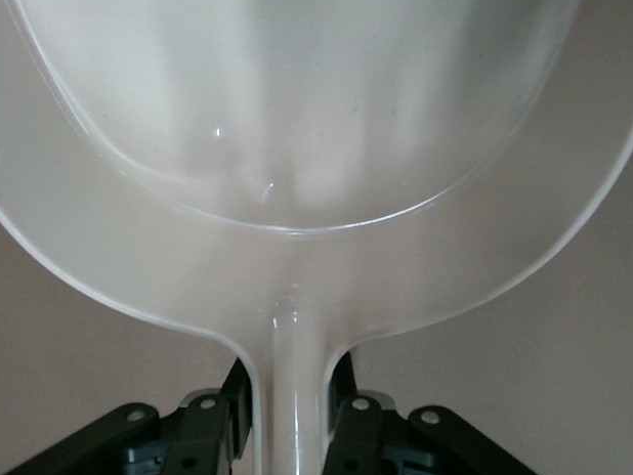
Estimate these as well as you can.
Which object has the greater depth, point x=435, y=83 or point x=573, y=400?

The more distant is point x=573, y=400.

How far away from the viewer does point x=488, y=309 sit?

Approximately 201 millimetres.

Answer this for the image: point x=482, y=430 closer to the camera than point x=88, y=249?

no

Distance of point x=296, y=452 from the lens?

About 133 millimetres from the camera.

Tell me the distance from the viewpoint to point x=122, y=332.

Looks like 214 millimetres.

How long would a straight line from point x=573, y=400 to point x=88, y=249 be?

Close to 256 millimetres.

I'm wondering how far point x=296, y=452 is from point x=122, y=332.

Roughly 129 millimetres.

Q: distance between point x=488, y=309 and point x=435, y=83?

The distance is about 114 millimetres.

